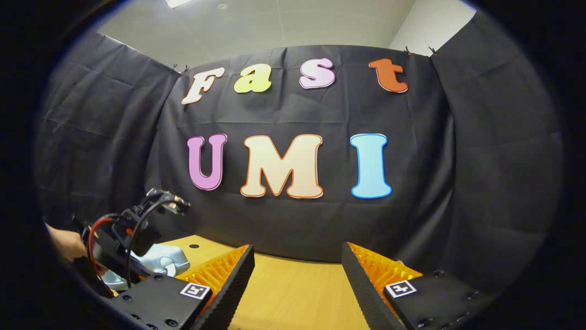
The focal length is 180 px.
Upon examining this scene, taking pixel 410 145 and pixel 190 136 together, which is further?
pixel 190 136

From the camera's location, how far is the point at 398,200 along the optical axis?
2.172 feet

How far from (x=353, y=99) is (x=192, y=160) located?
0.936 metres

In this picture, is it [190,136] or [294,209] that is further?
[190,136]

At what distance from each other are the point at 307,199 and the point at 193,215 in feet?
2.159

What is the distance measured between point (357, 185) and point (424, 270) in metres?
0.694

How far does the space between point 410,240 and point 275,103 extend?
1038 mm

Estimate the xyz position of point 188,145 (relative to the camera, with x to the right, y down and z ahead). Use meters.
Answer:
(-0.617, -0.129, 0.911)

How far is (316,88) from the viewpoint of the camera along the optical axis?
0.836 metres

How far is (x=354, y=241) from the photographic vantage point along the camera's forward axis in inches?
26.81

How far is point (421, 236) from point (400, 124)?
2.072 ft

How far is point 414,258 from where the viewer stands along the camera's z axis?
0.613 metres

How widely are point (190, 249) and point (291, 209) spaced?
575 mm

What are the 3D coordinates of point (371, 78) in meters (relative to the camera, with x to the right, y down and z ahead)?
(0.412, -0.524, 0.775)

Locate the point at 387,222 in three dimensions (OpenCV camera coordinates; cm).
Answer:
(41.4, 28.8, 66.2)

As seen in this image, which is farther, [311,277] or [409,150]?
[409,150]

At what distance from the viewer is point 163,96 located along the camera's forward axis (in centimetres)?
99.6

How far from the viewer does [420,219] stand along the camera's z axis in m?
0.638

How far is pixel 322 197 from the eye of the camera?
74.4 centimetres

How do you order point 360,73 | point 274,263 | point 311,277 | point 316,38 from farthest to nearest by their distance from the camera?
1. point 316,38
2. point 360,73
3. point 274,263
4. point 311,277

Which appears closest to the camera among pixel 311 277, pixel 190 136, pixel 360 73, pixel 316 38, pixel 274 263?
pixel 311 277

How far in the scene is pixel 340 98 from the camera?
0.803 metres

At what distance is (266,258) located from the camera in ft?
2.340
